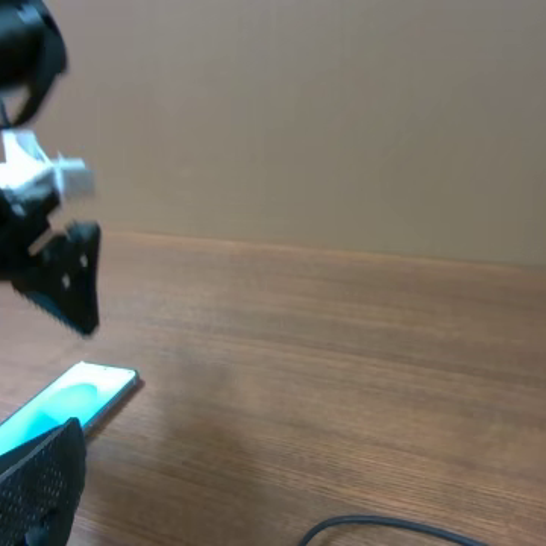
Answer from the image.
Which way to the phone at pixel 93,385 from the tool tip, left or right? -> left
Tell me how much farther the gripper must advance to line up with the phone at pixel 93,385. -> ~25.6 centimeters
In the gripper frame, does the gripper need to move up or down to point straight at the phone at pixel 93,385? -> down
